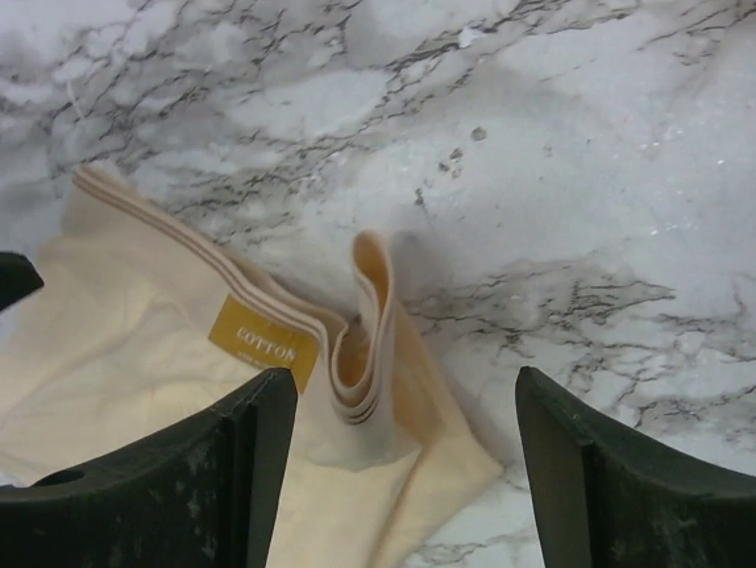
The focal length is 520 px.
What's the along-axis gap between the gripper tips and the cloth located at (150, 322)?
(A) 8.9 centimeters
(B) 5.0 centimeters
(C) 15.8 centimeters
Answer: A
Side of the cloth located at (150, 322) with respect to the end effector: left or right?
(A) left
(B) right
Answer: A
